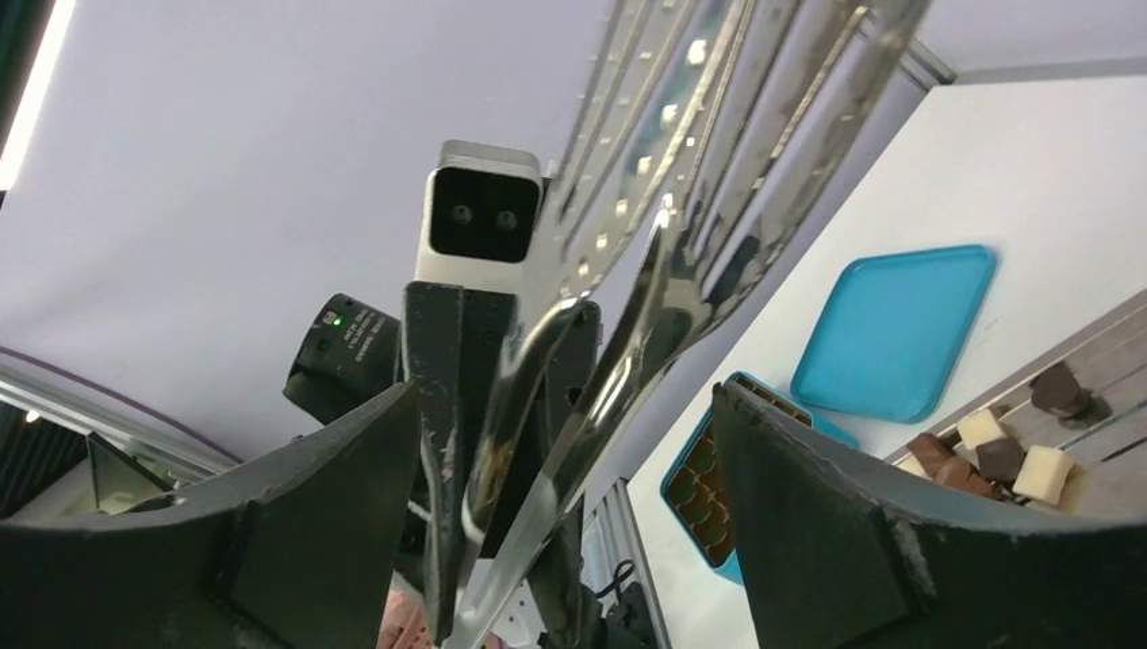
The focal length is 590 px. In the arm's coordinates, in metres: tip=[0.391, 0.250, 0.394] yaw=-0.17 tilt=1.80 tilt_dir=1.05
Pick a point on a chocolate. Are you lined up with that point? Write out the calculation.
Chocolate: at (1001, 453)
Going straight down, the gripper lands: below the picture
Offset right in the picture ≈ 0.023 m
Offset up in the picture ≈ 0.206 m
Picture right, in the arm's axes = (cos(yaw), sin(yaw)) = (cos(-0.17), sin(-0.17)) = (0.986, -0.169)
Picture up, in the arm's axes = (-sin(yaw), cos(yaw)) = (0.169, 0.986)
Move = offset right · picture right + offset up · picture up = 0.023 · (0.986, -0.169) + 0.206 · (0.169, 0.986) = (0.057, 0.199) m
New position = tip + move = (0.391, 0.250) + (0.057, 0.199) = (0.448, 0.449) m
Distance to move = √(0.057² + 0.199²) = 0.207 m
Lined up (within 0.02 m)? 0.207 ≥ 0.02, so no
